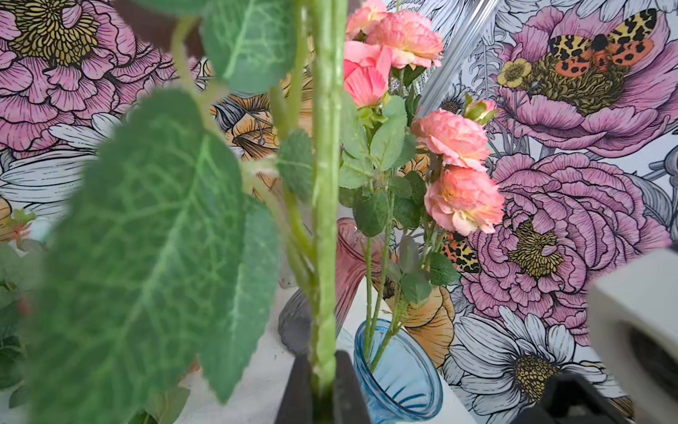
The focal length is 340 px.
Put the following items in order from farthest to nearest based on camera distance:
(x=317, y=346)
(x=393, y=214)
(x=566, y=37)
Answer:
(x=566, y=37), (x=393, y=214), (x=317, y=346)

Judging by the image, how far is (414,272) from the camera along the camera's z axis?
357 mm

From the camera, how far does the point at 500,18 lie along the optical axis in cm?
73.2

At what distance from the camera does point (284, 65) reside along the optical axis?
6.8 centimetres

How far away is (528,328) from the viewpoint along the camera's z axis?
27.55 inches

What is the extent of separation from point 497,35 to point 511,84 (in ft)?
0.37

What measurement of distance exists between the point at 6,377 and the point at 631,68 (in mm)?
953

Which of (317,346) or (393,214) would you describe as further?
(393,214)

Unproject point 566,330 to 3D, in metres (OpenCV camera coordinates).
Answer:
(0.409, 0.196, 0.660)

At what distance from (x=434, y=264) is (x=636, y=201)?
47.0 centimetres

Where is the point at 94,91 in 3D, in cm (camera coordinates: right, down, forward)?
(-32.6, -15.1, 43.4)

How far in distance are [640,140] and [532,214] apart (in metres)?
0.20

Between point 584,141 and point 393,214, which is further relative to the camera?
point 584,141

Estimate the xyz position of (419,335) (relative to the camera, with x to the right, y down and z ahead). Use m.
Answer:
(0.190, 0.273, 0.860)

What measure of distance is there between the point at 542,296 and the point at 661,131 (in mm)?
325

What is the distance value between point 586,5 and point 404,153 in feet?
1.91

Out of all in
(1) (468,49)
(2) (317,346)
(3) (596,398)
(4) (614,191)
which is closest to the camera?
(2) (317,346)

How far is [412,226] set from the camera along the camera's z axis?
35.7 centimetres

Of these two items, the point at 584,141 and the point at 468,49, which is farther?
the point at 468,49

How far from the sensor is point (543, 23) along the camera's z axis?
0.68 meters

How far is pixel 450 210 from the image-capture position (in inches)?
12.83

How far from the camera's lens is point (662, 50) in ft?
1.84

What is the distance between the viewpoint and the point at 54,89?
40.5 cm
